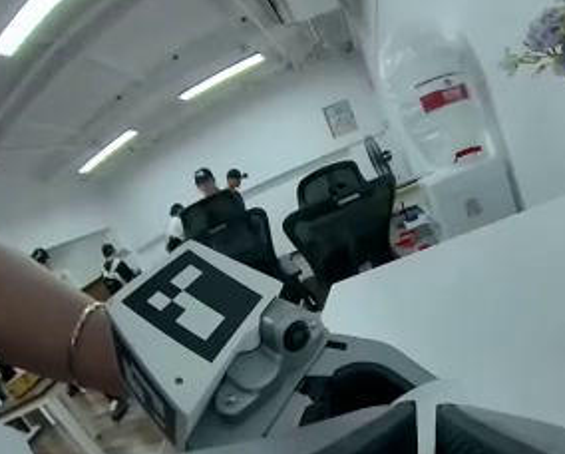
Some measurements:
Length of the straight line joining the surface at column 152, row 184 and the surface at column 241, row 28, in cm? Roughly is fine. 303 cm
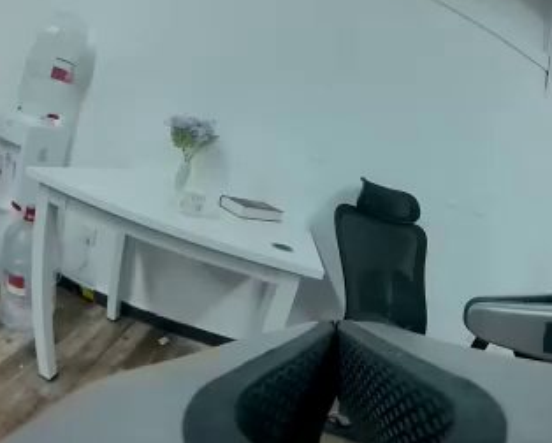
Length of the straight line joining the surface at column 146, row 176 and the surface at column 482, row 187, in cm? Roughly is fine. 179 cm
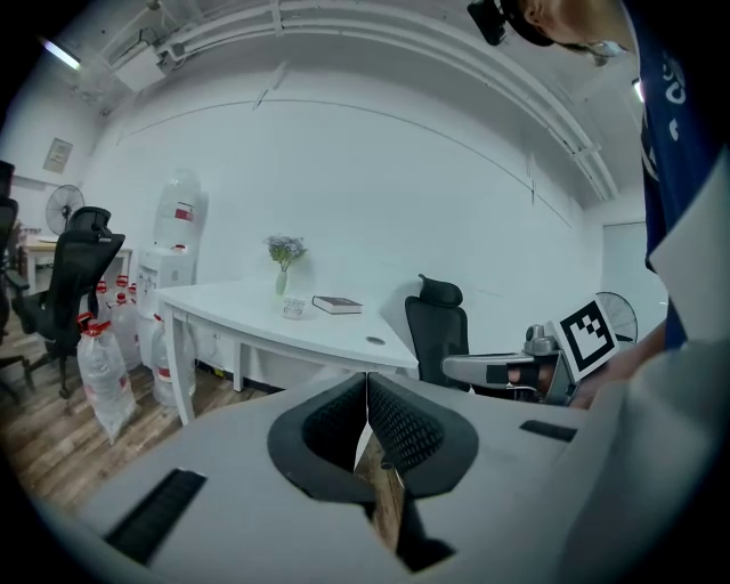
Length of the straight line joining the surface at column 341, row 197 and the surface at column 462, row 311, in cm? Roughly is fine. 110 cm
